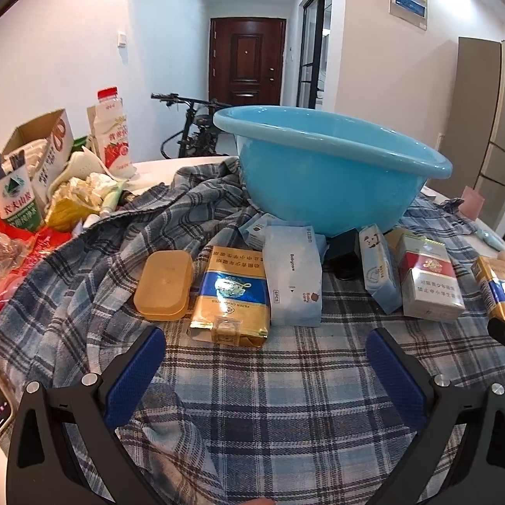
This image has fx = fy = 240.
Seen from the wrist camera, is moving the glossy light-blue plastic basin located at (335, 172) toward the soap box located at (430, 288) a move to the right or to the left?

right

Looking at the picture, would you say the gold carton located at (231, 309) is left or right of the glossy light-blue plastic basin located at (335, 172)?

left

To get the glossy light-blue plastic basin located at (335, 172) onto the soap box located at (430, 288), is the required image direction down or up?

down

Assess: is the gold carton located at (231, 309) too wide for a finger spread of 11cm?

no

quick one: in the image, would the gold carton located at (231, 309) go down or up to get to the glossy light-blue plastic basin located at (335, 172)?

up

